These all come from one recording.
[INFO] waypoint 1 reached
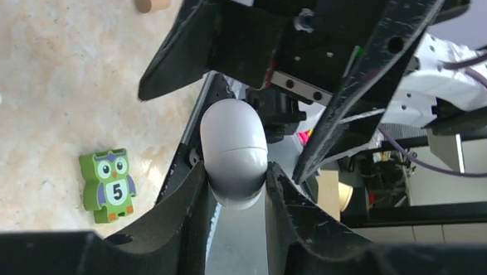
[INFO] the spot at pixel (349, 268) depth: 0.045 m
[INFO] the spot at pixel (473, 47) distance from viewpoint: 0.733 m
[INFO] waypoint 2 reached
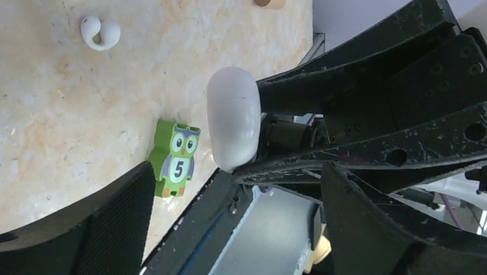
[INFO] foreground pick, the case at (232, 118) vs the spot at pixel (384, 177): the case at (232, 118)
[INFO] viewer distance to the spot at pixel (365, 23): 0.706 m
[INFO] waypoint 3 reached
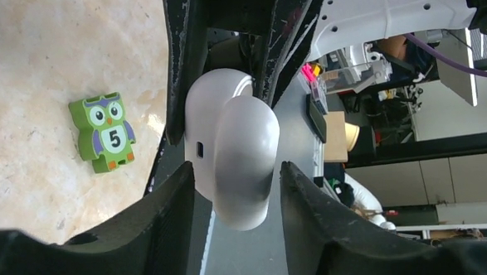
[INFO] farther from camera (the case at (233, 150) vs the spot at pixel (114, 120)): the spot at pixel (114, 120)
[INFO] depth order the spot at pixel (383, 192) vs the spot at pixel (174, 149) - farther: the spot at pixel (383, 192)
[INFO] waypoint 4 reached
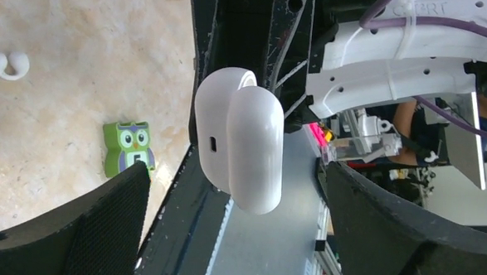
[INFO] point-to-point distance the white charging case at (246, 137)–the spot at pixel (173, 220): 0.323 m
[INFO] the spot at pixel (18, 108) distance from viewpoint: 0.284 m
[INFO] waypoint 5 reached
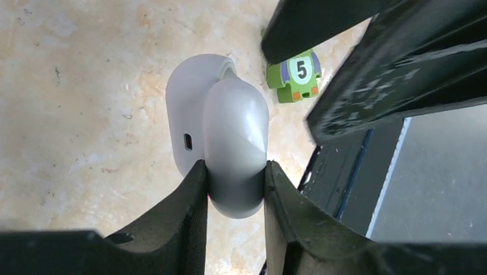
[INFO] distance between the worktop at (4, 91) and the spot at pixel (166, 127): 0.105 m
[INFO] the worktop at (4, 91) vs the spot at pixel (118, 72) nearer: the worktop at (4, 91)
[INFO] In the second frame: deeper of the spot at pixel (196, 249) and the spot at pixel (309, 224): the spot at pixel (309, 224)
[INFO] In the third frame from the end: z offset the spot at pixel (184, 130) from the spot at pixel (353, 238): 0.086 m
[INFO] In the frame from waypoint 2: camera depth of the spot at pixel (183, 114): 0.363 m
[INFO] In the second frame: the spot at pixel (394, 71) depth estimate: 0.198 m
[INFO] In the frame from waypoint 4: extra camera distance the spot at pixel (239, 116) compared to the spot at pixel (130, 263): 0.021 m
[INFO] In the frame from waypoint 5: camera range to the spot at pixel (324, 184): 0.377 m
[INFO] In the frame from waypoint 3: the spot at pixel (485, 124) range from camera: 4.404 m
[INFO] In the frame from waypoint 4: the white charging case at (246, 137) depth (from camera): 0.143 m
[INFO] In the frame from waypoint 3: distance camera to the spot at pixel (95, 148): 0.316 m
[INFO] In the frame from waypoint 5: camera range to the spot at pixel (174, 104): 0.140 m
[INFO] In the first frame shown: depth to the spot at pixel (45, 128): 0.320 m
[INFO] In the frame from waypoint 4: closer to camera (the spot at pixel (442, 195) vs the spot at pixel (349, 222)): the spot at pixel (349, 222)
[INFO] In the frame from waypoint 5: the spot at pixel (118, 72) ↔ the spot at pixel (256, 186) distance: 0.156 m
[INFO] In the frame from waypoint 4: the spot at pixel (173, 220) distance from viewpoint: 0.438 m
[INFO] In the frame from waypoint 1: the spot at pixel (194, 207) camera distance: 0.098 m
